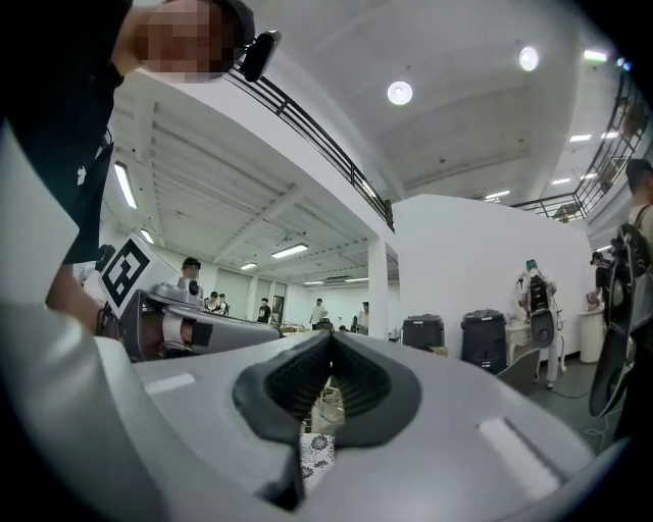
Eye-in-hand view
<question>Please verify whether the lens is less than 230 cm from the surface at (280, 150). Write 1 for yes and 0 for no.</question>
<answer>1</answer>
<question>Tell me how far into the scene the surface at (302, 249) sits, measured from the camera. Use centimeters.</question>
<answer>287.8 cm.</answer>
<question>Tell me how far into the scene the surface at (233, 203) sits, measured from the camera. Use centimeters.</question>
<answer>204.1 cm.</answer>
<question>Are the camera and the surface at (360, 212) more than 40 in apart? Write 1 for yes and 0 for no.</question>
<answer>1</answer>
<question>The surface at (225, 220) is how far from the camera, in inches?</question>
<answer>99.0 in.</answer>
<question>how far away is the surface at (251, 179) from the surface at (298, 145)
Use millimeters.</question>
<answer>752 mm.</answer>
